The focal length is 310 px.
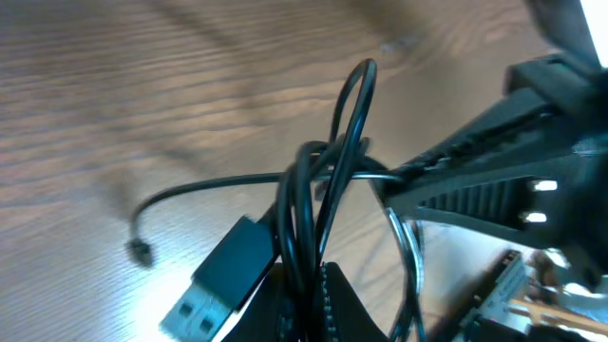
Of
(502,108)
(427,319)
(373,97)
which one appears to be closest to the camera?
(502,108)

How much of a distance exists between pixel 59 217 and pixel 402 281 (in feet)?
1.323

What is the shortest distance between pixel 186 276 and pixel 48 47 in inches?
8.55

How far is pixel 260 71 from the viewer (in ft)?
1.074

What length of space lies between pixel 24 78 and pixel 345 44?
31.9cm

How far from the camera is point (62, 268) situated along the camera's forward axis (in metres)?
0.237

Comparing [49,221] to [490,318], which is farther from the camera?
[490,318]

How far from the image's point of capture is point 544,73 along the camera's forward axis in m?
0.136

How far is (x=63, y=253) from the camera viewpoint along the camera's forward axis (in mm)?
237

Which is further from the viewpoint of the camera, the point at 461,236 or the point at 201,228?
the point at 461,236

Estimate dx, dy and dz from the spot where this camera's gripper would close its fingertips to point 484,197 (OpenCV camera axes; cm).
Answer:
(8.2, -2.2, 4.3)

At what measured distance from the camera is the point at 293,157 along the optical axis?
348mm

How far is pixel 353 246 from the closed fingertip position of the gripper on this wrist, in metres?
0.309

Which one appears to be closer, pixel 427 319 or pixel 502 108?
pixel 502 108

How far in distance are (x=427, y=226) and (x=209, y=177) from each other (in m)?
0.337

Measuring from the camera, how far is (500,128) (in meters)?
0.129

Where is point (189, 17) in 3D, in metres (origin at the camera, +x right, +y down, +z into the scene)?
(-0.110, -0.145, 0.290)

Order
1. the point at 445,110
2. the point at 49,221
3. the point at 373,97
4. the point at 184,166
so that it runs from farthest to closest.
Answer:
the point at 445,110 → the point at 373,97 → the point at 184,166 → the point at 49,221

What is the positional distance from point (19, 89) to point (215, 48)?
0.156 meters

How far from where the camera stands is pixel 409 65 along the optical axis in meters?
0.454

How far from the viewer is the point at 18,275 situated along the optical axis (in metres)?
0.224

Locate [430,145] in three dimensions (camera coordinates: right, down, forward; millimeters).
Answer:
(193, -40, 477)

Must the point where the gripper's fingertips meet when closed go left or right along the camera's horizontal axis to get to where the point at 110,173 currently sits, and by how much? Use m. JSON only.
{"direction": "left", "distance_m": 0.162}

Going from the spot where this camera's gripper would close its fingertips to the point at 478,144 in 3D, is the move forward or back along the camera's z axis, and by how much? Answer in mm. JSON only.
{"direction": "forward", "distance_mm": 37}

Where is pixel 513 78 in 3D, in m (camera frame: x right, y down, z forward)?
(0.098, -0.044, 0.145)

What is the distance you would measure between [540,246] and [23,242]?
328 mm

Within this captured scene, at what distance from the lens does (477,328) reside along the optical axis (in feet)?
1.524
